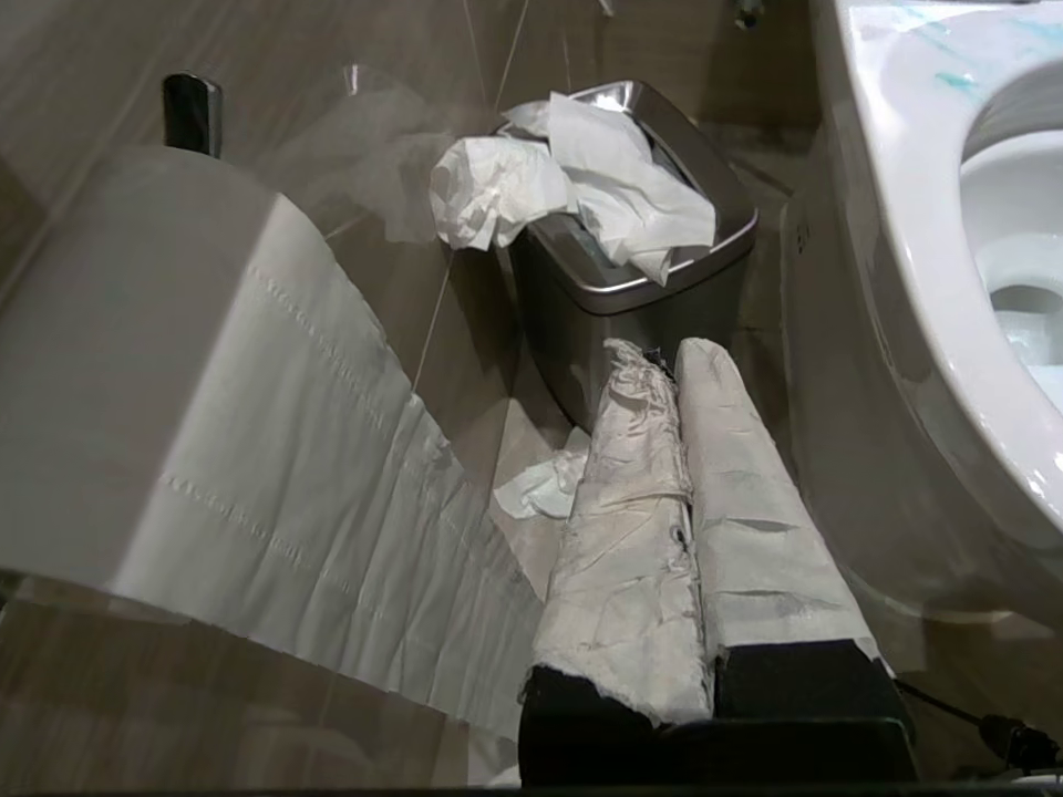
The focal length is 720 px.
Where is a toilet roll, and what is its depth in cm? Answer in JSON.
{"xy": [148, 365], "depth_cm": 15.5}
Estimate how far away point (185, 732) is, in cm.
31.1
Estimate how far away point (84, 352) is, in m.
0.151
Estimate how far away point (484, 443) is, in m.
0.773
